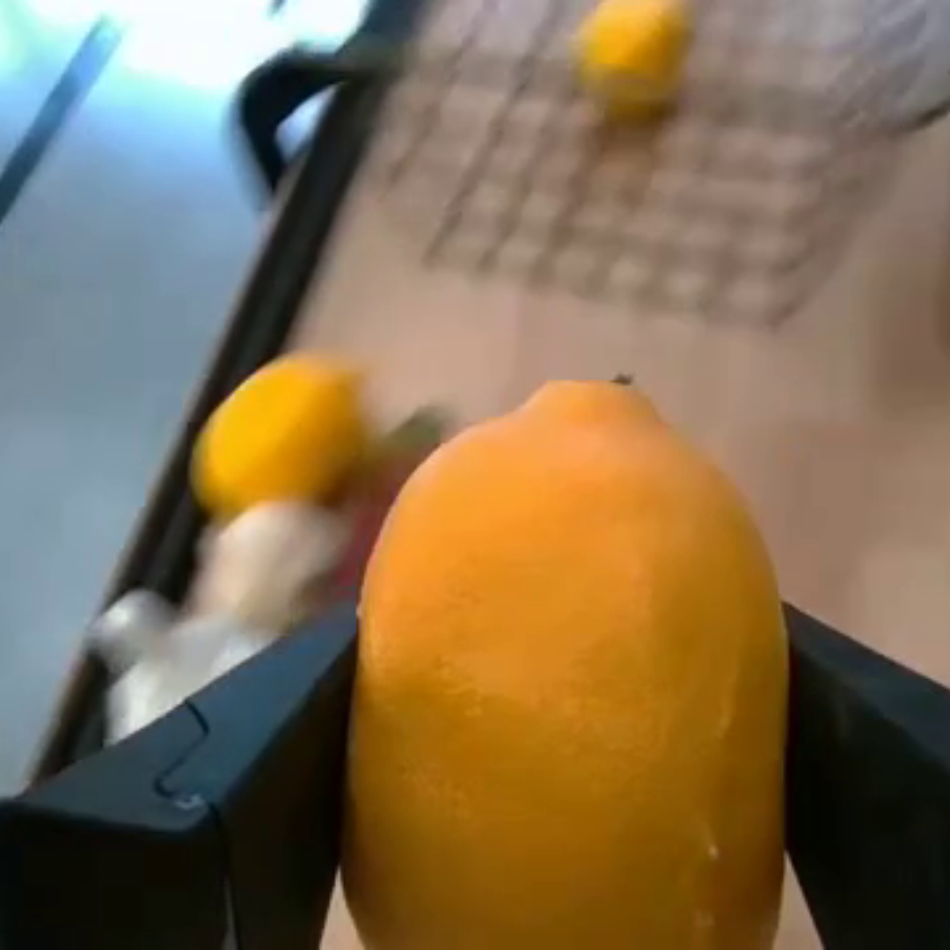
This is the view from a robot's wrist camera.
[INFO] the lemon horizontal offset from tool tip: left 4 millimetres
